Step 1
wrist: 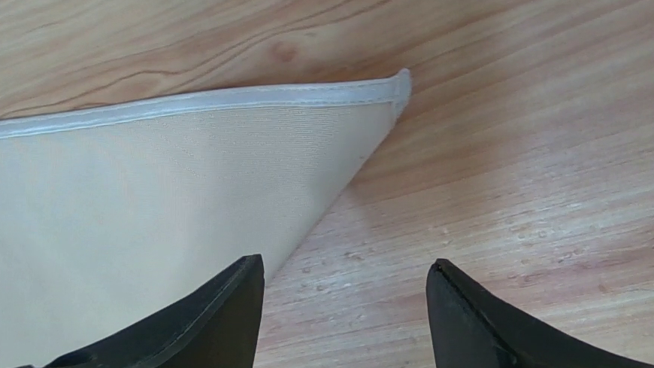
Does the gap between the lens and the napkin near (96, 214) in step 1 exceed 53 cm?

no

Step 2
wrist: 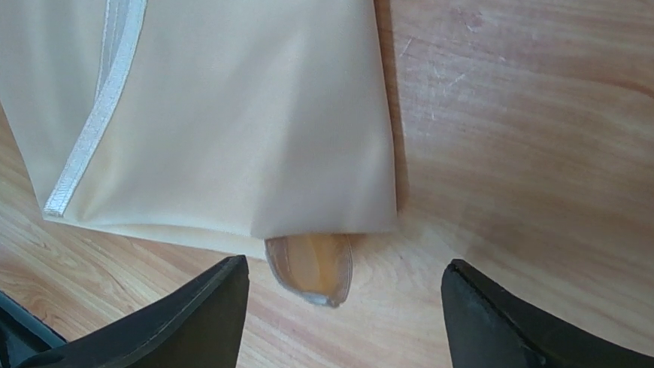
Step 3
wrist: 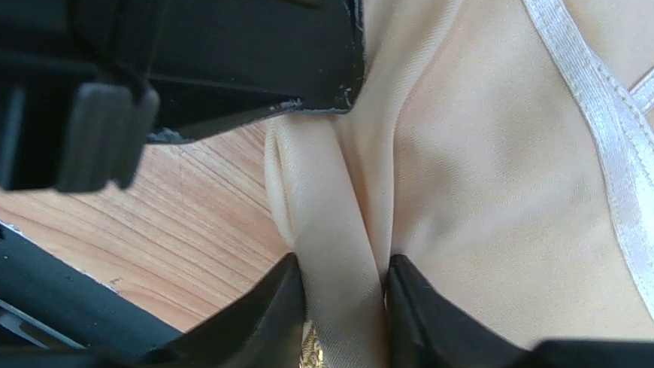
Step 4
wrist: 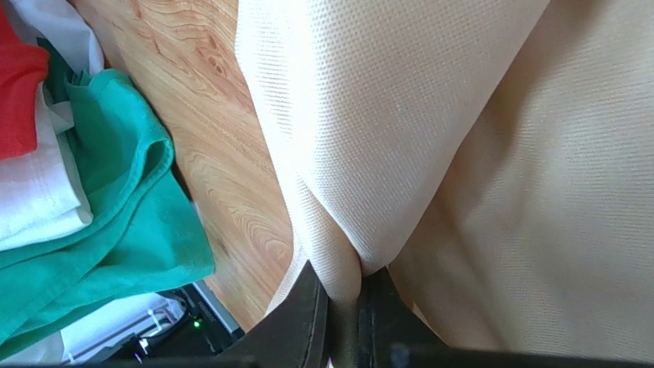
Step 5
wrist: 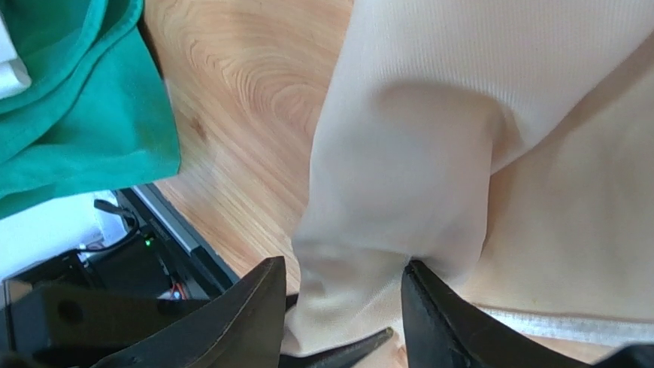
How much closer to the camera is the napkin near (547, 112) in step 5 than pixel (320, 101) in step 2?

6.3 cm

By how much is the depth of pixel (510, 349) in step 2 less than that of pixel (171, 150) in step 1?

12.8 cm

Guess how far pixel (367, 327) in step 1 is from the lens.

20.8 cm

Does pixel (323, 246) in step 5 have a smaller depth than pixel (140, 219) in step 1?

yes

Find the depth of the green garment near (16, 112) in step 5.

28.2 cm

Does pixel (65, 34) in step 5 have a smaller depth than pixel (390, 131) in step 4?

no

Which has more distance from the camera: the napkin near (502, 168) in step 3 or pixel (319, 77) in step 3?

the napkin near (502, 168) in step 3

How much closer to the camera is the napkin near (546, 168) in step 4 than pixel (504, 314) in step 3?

6.4 cm

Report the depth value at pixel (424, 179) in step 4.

10.4 cm

